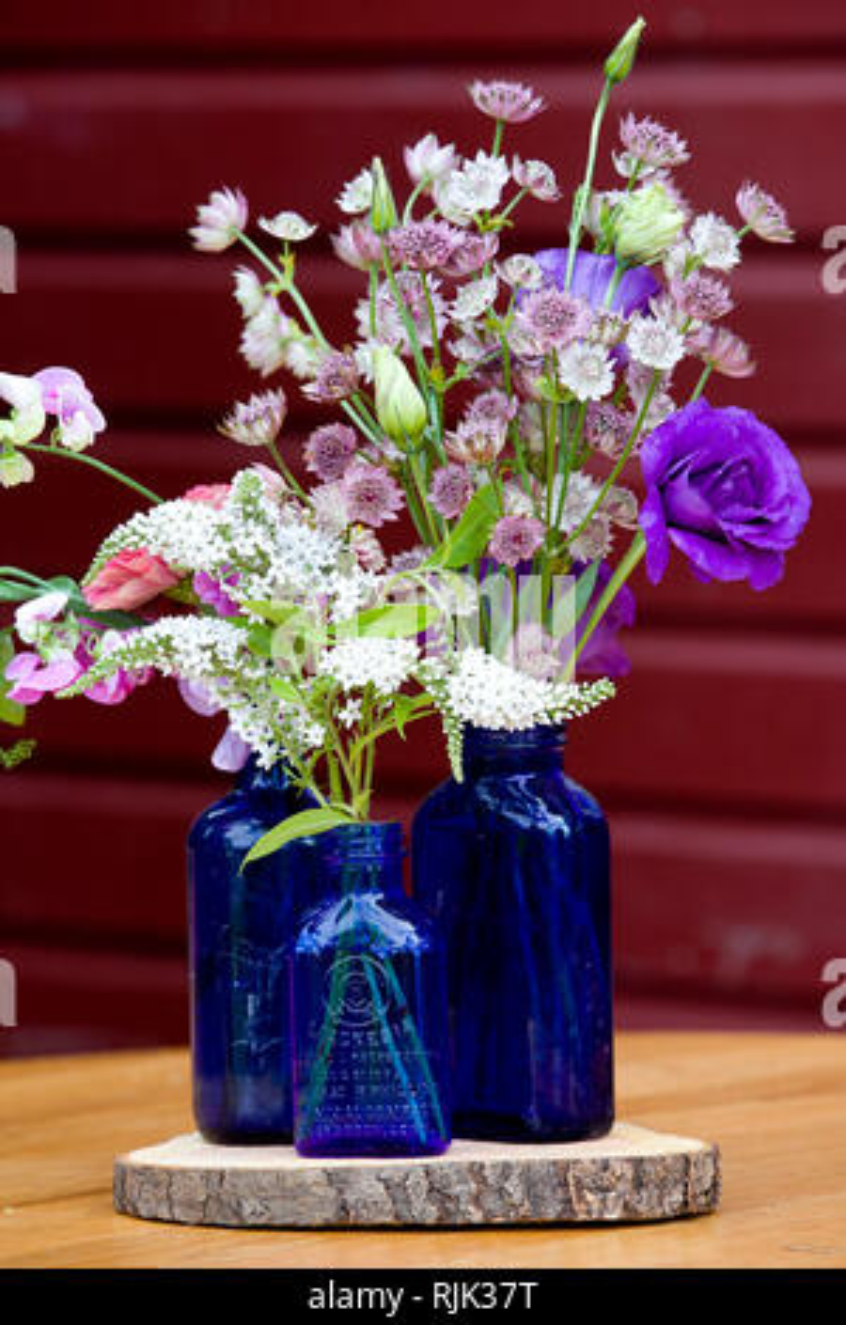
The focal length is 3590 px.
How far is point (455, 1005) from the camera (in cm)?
146.0
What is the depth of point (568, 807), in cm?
145.6
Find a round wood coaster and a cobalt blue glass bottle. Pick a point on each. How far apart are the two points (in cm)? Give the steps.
Round wood coaster: at (421, 1185), depth ≈ 140.4 cm
Cobalt blue glass bottle: at (523, 940), depth ≈ 144.8 cm
Difference in the image plane ≈ 10.1 cm
Depth difference = 144.8 - 140.4 = 4.4 cm
Straight-line distance = √(difference in the image plane² + depth difference²) = √(10.1² + 4.4²) = 11.0 cm
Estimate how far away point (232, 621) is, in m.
1.44
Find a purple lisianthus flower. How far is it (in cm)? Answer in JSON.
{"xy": [720, 497], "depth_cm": 141.6}
